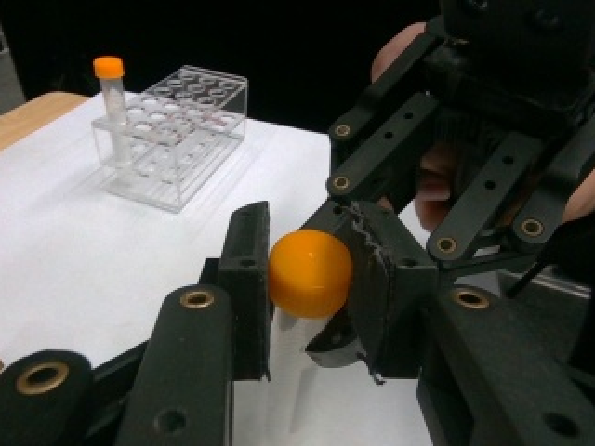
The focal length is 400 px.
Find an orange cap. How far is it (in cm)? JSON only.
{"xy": [311, 264], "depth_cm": 8.9}
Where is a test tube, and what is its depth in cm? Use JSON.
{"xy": [108, 64], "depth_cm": 31.6}
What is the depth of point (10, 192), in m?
0.37
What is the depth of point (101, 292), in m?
0.29
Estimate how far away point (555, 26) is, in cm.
10.0
